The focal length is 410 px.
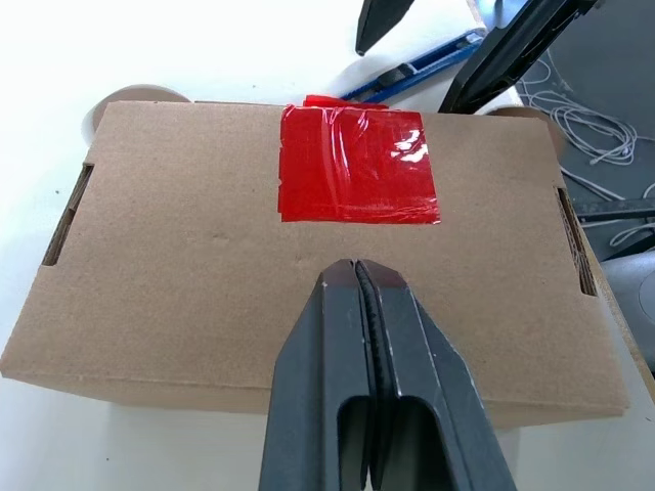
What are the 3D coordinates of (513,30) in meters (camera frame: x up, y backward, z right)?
(0.083, -0.151, 0.071)

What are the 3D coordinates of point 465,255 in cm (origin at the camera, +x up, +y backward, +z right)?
(-0.2, -10.9, 3.8)

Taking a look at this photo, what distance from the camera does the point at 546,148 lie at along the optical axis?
0.446 ft

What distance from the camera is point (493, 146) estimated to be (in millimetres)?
134

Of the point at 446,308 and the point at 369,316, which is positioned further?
the point at 446,308

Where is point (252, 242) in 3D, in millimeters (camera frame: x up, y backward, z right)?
(1, -108, -20)

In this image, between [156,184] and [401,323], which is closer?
[401,323]

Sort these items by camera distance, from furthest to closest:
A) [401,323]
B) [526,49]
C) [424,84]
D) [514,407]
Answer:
1. [424,84]
2. [526,49]
3. [514,407]
4. [401,323]

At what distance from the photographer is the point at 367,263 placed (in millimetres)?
89

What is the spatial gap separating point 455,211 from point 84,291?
10.3 centimetres

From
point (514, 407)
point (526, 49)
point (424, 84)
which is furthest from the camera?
point (424, 84)

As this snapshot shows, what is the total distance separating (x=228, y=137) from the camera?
4.99 inches

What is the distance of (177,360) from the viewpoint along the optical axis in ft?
0.308

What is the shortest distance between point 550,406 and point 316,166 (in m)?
0.089

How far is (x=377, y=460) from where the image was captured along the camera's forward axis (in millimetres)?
62

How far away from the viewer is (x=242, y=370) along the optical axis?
9.3 centimetres

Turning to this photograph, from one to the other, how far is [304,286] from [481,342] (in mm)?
47

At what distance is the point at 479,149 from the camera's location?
13.2 centimetres

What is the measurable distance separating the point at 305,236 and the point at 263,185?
21 millimetres

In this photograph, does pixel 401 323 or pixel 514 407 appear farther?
pixel 514 407

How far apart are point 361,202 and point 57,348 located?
8.6 centimetres

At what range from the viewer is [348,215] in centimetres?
11.6

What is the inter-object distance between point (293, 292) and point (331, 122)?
62mm
